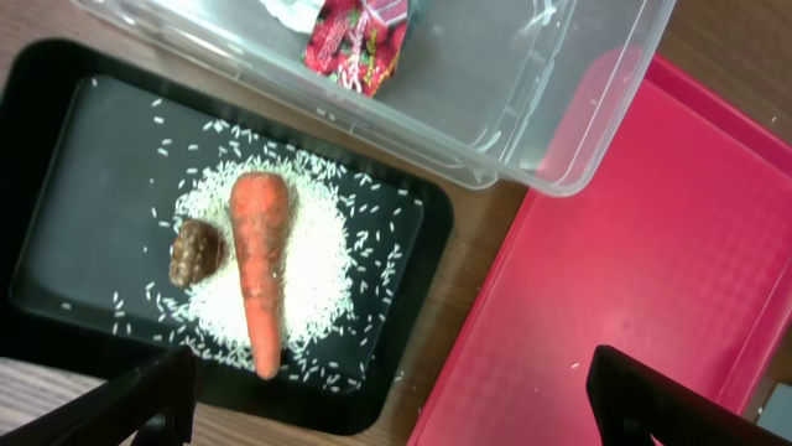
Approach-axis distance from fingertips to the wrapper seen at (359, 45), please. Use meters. 0.214 meters in the pointing direction.
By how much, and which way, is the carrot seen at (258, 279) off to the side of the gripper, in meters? My estimate is 0.090 meters left.
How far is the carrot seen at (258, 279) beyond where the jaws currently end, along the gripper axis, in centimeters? Around 14.8 centimeters forward.
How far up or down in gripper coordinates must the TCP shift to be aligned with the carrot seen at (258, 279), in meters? Move 0.075 meters down.
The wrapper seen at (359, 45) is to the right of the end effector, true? no
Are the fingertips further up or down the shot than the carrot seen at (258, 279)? In the shot, the fingertips appear further down.
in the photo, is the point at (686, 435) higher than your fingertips No.
